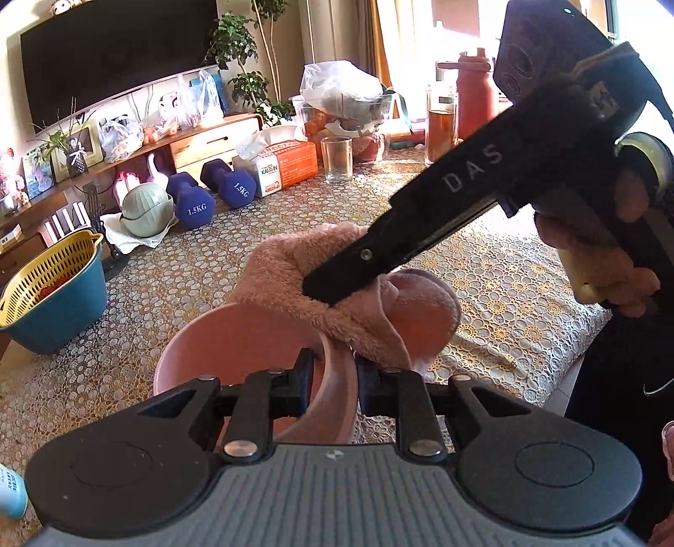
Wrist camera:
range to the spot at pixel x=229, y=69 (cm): 140
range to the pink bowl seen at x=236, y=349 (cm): 15
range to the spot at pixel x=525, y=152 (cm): 8
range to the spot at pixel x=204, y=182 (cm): 53
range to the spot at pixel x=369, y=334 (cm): 12
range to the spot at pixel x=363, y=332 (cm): 12
